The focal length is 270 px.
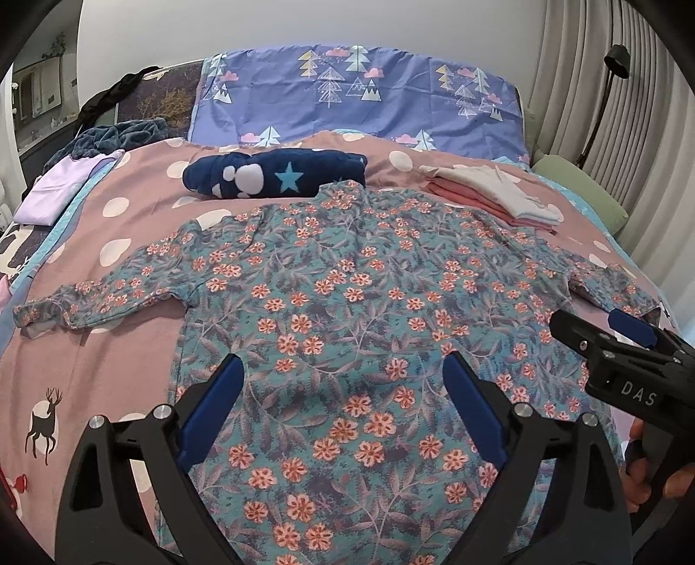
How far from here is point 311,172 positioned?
45.9cm

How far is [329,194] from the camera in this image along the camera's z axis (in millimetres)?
431

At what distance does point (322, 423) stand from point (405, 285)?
17.2cm

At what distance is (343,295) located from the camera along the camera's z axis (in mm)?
277

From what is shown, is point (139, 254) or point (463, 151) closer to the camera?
point (139, 254)

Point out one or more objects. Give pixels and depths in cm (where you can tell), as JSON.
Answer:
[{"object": "lilac cloth", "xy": [61, 187]}, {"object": "teal floral long-sleeved shirt", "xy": [348, 304], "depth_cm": 26.7}, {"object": "rolled navy star blanket", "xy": [274, 174], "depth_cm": 46.1}]

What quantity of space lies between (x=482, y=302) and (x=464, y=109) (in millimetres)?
1082

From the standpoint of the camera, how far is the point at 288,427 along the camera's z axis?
0.18m

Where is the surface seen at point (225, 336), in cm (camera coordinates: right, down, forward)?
(-11.2, 5.0, 23.2)

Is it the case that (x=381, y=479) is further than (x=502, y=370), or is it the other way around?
(x=502, y=370)

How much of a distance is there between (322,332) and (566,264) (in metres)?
0.42

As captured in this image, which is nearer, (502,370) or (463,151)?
(502,370)

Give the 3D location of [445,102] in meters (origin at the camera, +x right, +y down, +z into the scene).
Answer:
(0.435, -0.779, 0.909)

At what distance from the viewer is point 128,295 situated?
0.862ft

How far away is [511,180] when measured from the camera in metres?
0.70

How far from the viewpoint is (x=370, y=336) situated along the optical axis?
0.796 ft

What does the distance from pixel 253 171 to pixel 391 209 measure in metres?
0.27

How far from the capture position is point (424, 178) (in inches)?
25.01
